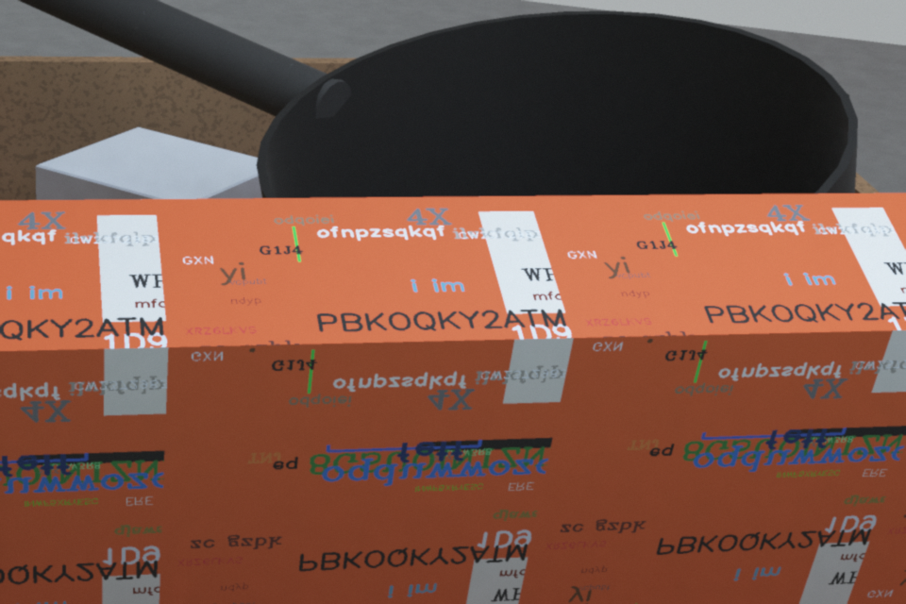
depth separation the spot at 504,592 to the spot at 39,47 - 4.103 m
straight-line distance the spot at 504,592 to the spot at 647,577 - 0.041 m
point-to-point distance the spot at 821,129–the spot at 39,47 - 4.138 m
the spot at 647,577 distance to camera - 0.559 m
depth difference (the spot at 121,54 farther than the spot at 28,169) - 3.697 m
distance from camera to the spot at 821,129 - 0.698 m
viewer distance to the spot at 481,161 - 0.779 m
